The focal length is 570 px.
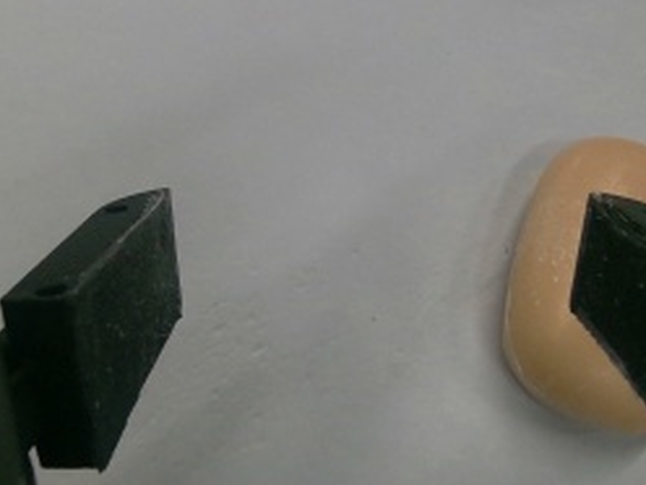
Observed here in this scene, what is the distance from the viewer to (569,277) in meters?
0.151

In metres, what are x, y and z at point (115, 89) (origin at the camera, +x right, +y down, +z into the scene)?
(-0.070, -0.051, 0.192)

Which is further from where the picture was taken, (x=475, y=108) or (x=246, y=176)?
(x=475, y=108)

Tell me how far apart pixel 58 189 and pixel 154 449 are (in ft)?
0.275

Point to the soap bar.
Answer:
[563,277]

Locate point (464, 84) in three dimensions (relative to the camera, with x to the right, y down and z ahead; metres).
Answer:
(0.053, -0.059, 0.208)

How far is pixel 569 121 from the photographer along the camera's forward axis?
20.5cm

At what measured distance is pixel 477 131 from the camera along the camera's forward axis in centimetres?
19.9

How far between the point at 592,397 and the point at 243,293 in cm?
9.8

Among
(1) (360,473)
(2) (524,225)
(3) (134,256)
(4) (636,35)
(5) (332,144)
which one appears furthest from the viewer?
(4) (636,35)

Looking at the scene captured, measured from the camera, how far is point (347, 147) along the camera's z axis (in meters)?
0.191

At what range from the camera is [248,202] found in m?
0.178

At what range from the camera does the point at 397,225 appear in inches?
7.06

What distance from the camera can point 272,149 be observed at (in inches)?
7.38

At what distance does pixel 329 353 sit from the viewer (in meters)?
0.159

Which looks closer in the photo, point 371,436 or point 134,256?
point 134,256

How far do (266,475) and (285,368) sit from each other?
0.091 ft

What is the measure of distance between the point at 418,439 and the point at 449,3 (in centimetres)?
16.9
